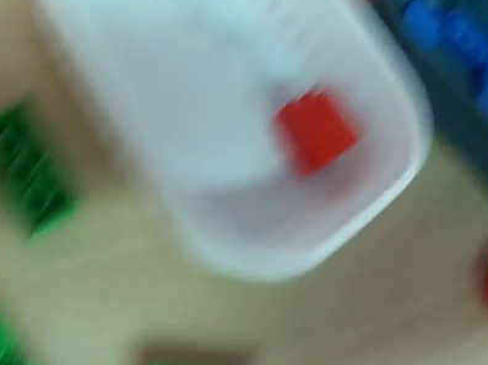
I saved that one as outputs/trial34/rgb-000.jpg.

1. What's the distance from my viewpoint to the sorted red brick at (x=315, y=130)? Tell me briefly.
Approximately 30.2 centimetres.
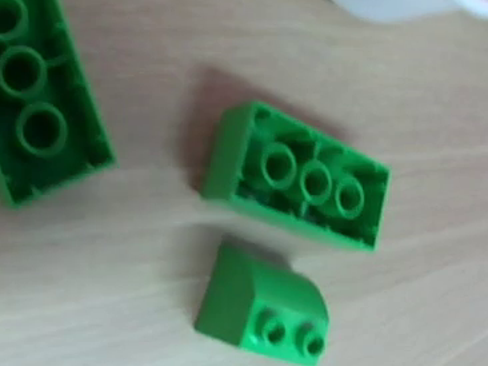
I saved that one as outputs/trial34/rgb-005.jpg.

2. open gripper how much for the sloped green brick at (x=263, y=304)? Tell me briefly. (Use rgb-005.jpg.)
About 4.1 centimetres.
